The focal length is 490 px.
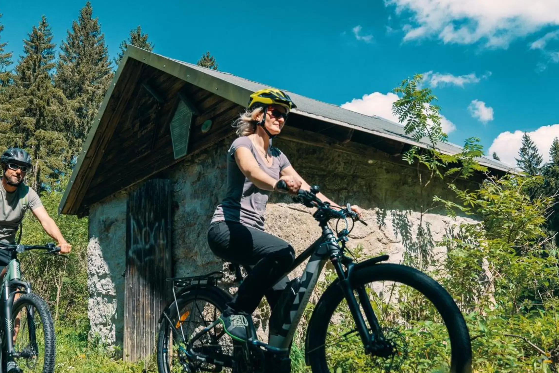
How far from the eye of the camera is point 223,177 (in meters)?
5.26

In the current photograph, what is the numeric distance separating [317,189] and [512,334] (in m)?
2.12

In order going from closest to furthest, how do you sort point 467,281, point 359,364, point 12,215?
point 359,364 < point 12,215 < point 467,281

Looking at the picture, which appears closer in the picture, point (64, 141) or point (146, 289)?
point (146, 289)

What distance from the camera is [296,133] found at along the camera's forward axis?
4875 millimetres

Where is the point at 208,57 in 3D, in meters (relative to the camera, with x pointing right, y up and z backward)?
(-4.87, 8.81, -33.24)

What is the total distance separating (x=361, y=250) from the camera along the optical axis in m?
4.85

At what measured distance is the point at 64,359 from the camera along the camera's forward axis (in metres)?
6.10

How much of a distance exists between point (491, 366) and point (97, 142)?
6422mm

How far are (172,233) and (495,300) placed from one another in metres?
3.71

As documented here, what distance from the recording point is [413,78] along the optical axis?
6.06 m

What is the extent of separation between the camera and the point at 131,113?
24.3 ft

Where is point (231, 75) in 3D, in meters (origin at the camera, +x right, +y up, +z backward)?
(-0.68, 1.56, -6.89)

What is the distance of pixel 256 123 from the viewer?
3.08m

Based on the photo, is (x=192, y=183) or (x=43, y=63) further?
(x=43, y=63)

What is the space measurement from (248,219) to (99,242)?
556 cm

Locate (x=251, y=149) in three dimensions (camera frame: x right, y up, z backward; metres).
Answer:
(-0.17, 0.22, -2.88)

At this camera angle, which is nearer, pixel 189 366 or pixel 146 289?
pixel 189 366

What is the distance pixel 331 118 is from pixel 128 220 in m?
3.45

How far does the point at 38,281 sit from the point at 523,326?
12002 mm

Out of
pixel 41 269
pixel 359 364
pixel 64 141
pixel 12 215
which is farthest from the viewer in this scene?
pixel 64 141

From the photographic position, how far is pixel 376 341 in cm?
237

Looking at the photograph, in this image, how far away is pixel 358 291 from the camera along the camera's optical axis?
2.51 metres
